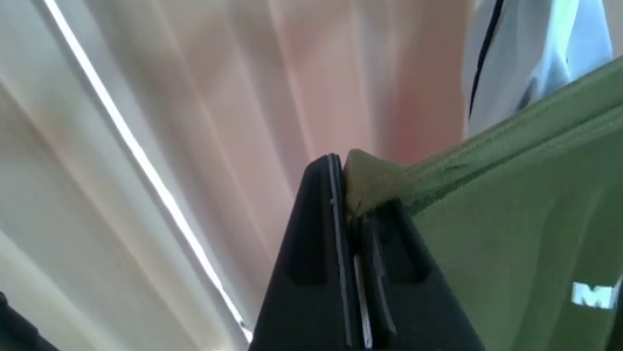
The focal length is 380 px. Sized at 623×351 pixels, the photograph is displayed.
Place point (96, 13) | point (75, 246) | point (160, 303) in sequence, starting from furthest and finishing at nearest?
point (160, 303) > point (75, 246) > point (96, 13)

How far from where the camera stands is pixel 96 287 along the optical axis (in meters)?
0.668

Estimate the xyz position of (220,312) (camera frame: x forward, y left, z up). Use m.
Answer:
(0.816, 0.200, -0.298)

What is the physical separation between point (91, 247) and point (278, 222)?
33.2 cm

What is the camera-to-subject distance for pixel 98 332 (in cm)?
70.4

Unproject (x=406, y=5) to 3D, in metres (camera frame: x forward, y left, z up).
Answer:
(0.615, -0.150, 0.273)

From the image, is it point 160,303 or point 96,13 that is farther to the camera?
point 160,303

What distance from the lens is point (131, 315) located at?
740 mm

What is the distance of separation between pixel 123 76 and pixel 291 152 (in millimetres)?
291

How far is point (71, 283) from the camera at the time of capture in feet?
2.075

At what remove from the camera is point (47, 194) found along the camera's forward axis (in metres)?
0.563

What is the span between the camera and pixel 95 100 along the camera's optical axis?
1.681 feet

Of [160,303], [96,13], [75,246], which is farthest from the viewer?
[160,303]

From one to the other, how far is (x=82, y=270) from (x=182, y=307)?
0.222 m

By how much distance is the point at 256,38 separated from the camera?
0.561 metres

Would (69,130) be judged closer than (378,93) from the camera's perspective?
Yes

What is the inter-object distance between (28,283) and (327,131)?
559 millimetres

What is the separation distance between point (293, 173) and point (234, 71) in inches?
8.52

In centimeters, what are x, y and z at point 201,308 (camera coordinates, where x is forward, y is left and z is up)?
(79.4, 23.4, -28.0)

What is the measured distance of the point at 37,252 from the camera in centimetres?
58.0

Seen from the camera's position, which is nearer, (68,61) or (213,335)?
(68,61)

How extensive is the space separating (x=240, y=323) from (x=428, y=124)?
23.60 inches

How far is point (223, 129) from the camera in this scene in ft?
2.047
